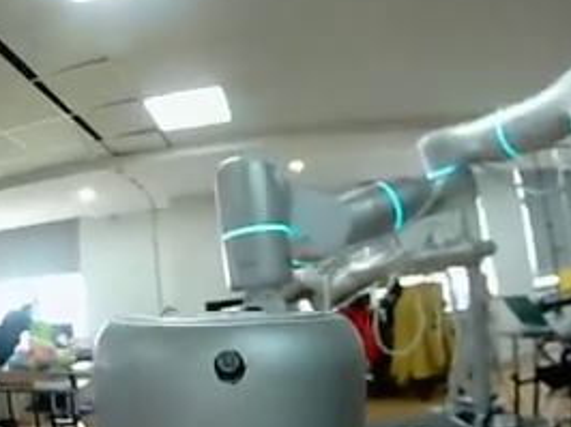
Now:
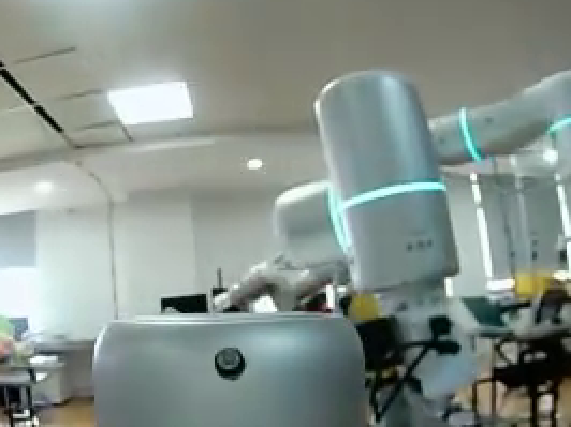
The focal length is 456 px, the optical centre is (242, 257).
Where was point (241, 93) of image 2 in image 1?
[277, 95]
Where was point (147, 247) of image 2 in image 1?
[191, 251]
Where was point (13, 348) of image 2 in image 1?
[55, 355]
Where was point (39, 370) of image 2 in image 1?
[81, 376]
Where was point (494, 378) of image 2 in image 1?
[537, 378]
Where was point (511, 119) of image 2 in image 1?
[538, 114]
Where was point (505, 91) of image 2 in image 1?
[542, 83]
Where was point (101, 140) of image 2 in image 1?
[141, 147]
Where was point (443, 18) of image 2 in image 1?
[474, 11]
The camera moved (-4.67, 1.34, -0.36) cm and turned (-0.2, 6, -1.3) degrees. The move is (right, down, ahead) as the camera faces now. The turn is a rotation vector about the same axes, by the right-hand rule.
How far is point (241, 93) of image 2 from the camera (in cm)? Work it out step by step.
Same point in image 1: (277, 95)
Lens distortion: too large to triangulate
Depth ≈ 339.2 cm
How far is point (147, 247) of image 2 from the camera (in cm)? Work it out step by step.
Same point in image 1: (191, 251)
Lens distortion: small
With the camera's turn undone = (191, 251) rotated by (0.2, -6, 1.3) degrees = (142, 248)
Parallax in x = 142 − 147 = -5 px, too small to triangulate
Depth ≈ 511.6 cm
